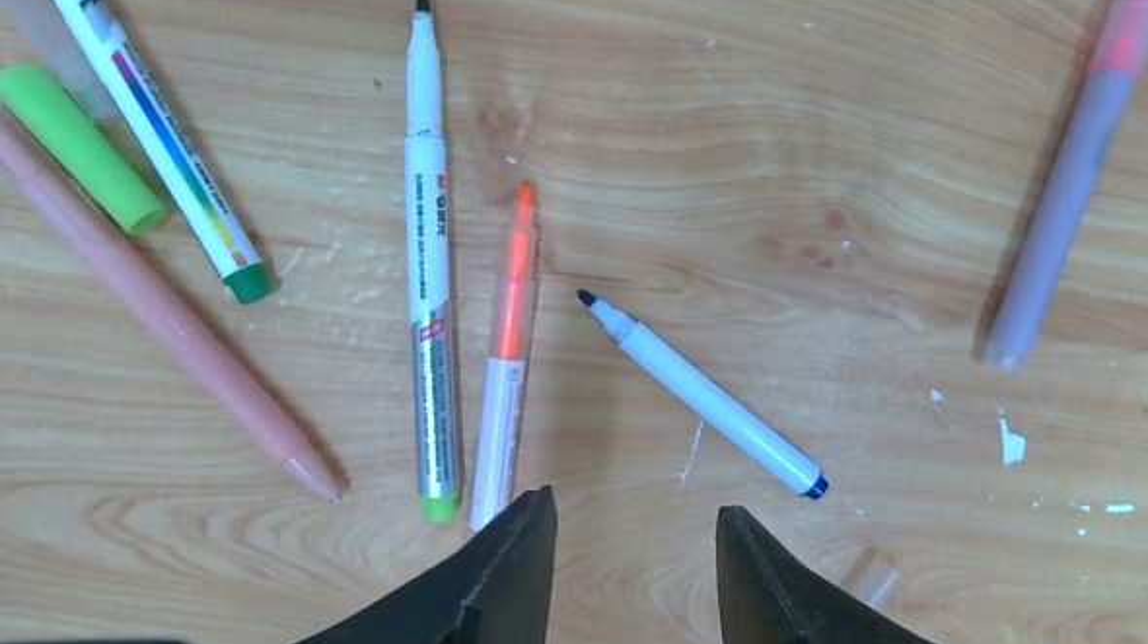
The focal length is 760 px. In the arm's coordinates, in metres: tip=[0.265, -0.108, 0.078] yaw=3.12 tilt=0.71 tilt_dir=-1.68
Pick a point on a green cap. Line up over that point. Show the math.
Green cap: at (35, 100)
Spot straight below the gripper: (618, 446)
Error right in the image ≈ -0.141 m
Error up in the image ≈ 0.086 m
Image right, in the arm's axes = (cos(yaw), sin(yaw)) = (cos(3.12), sin(3.12)) = (-1.000, 0.022)
Image up, in the arm's axes = (-sin(yaw), cos(yaw)) = (-0.022, -1.000)
Move = error right × image right + error up × image up = -0.141 × (-1.000, 0.022) + 0.086 × (-0.022, -1.000) = (0.139, -0.089) m
Goal = tip + move = (0.265, -0.108) + (0.139, -0.089) = (0.404, -0.197) m
Distance to move = √(0.139² + (-0.089)²) = 0.165 m
Already lined up (within 0.02 m)? 0.165 ≥ 0.02, so no
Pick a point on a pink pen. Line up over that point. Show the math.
Pink pen: at (119, 265)
Spot straight below the gripper: (618, 446)
Error right in the image ≈ -0.125 m
Error up in the image ≈ 0.047 m
Image right, in the arm's axes = (cos(yaw), sin(yaw)) = (cos(3.12), sin(3.12)) = (-1.000, 0.022)
Image up, in the arm's axes = (-sin(yaw), cos(yaw)) = (-0.022, -1.000)
Move = error right × image right + error up × image up = -0.125 × (-1.000, 0.022) + 0.047 × (-0.022, -1.000) = (0.124, -0.050) m
Goal = tip + move = (0.265, -0.108) + (0.124, -0.050) = (0.389, -0.158) m
Distance to move = √(0.124² + (-0.050)²) = 0.134 m
Already lined up (within 0.02 m)? 0.134 ≥ 0.02, so no
